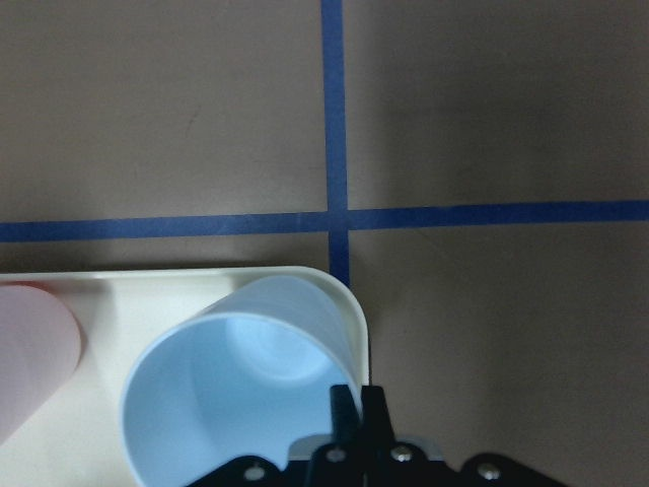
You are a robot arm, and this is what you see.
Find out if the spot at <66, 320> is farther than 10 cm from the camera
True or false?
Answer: True.
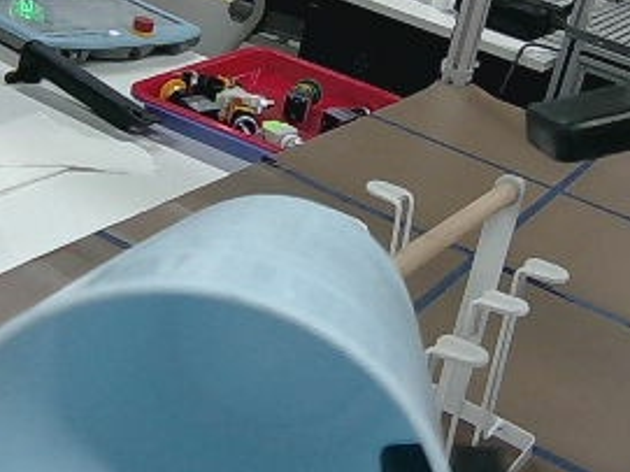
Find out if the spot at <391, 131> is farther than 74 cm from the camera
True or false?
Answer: True.
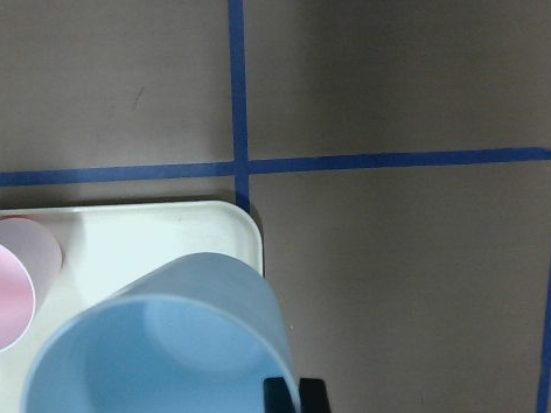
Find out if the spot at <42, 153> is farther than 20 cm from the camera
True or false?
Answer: True.
